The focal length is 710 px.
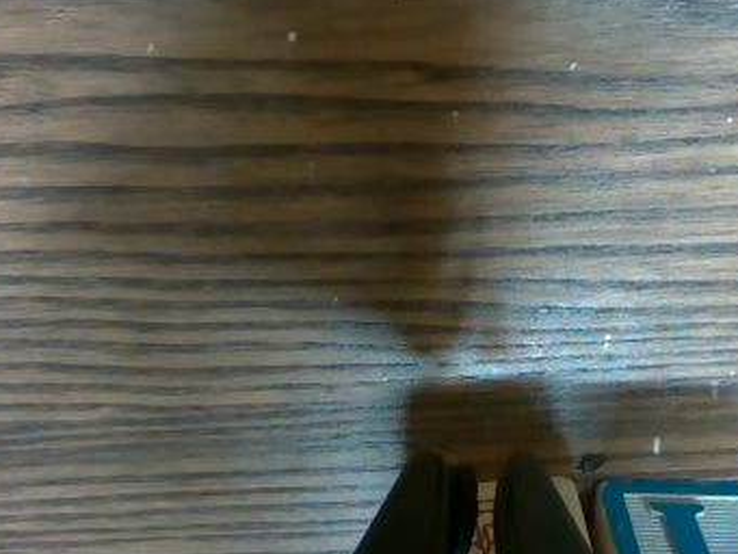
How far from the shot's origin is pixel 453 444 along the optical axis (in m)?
0.119

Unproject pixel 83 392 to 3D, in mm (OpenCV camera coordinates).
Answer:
(-46, 19, 121)

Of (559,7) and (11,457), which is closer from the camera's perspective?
(559,7)

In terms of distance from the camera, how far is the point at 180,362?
4.62 inches

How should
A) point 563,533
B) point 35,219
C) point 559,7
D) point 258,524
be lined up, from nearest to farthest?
point 563,533 < point 559,7 < point 35,219 < point 258,524

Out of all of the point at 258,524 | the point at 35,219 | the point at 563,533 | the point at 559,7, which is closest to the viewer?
the point at 563,533

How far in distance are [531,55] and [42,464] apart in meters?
0.105

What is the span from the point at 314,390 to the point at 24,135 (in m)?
0.056

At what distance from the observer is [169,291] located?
0.112m

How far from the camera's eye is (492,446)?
0.390 ft

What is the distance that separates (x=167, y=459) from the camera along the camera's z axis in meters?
0.126

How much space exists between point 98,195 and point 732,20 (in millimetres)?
92

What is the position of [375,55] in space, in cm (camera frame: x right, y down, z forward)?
(0.1, -3.0, 9.4)

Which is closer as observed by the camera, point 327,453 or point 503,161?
point 503,161

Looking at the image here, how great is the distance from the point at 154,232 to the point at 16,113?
0.95 inches

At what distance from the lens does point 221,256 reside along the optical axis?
0.356ft

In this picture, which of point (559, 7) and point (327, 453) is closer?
point (559, 7)

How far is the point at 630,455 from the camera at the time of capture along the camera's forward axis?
0.384ft

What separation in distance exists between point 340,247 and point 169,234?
0.083ft

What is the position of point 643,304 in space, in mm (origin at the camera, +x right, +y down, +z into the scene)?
(43, 4, 105)

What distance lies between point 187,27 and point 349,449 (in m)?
0.071

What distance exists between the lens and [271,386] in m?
0.118

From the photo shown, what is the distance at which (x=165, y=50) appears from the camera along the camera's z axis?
9.7 centimetres
